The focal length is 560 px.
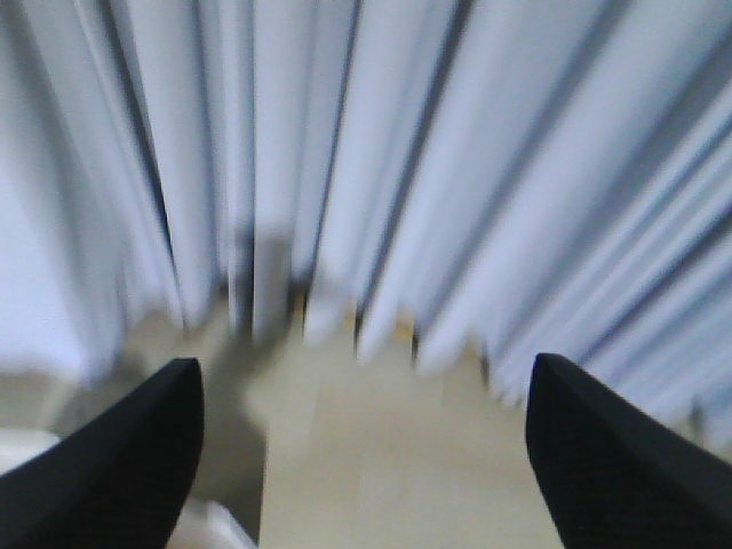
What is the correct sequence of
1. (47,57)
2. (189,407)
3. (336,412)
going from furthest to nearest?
(336,412)
(47,57)
(189,407)

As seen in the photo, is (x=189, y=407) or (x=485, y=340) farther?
(x=485, y=340)

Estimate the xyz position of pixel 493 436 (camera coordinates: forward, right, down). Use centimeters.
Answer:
(111.1, 24.4, 35.2)

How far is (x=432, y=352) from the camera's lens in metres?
1.098

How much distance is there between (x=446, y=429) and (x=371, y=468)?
168 millimetres

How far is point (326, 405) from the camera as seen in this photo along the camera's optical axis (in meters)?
1.091

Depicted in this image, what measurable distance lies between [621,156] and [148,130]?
60.1 centimetres

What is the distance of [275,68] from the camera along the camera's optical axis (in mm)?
617

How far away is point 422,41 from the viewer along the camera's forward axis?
606 millimetres

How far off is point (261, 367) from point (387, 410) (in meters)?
0.258

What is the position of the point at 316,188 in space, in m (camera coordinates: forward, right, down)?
(0.826, -0.075, -0.099)

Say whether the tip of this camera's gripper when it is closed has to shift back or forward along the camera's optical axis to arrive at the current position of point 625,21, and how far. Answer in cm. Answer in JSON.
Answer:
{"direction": "forward", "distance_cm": 43.7}

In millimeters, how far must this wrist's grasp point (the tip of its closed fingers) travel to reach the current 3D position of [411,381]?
1055

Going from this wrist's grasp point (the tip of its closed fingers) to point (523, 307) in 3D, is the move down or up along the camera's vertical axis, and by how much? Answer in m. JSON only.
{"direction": "down", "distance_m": 0.059}

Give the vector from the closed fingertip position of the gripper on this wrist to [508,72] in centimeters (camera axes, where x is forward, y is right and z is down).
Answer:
(48.2, 14.8, -22.3)

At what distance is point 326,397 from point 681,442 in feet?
3.452

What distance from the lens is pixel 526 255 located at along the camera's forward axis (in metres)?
0.829

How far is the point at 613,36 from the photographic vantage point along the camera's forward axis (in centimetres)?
57.4

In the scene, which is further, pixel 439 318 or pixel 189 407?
pixel 439 318

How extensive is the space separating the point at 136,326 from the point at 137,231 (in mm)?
279

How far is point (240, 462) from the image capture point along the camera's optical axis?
1.006 m

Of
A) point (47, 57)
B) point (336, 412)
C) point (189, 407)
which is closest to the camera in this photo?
point (189, 407)

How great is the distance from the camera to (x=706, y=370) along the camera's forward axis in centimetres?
95.1

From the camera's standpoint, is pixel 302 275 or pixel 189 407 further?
pixel 302 275

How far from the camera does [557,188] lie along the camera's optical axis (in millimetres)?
719

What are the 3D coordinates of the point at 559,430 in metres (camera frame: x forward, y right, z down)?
(0.103, 0.035, 0.032)

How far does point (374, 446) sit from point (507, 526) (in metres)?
0.271
